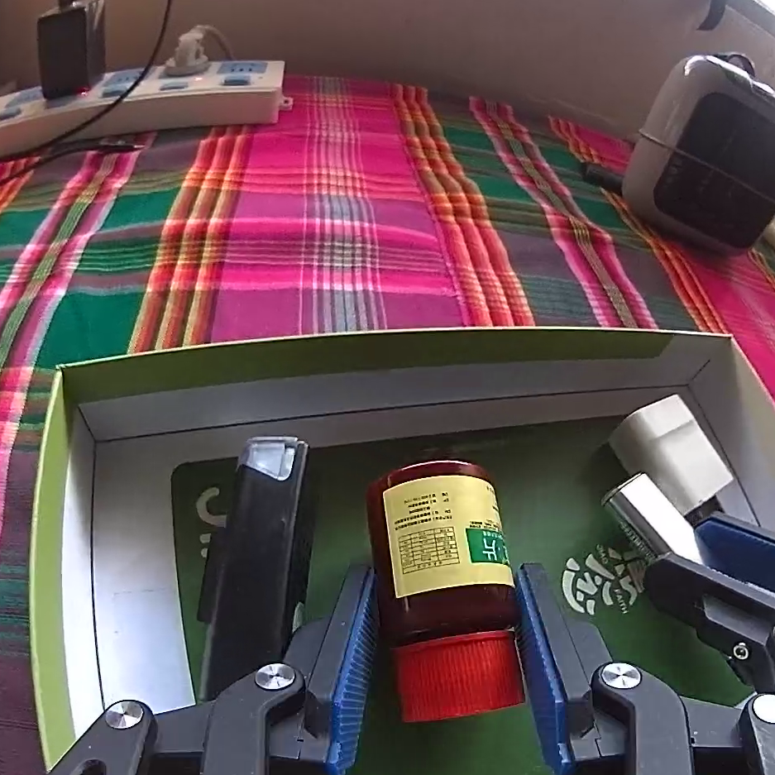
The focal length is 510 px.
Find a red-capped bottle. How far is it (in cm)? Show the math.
Position in the image: (435, 526)
Endpoints: (378, 598), (513, 579)
Size in pixels = √((513 - 378)² + (598 - 579)²) = 136 px
Actual size ≈ 3.0 cm
Distance from the camera = focal length × actual size / size in pixels = 510 × 3.0 / 136 = 11.2 cm
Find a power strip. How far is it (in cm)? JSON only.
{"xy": [233, 93], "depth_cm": 23.6}
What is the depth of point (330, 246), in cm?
20.3
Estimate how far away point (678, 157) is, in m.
0.26
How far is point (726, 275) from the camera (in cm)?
31.0
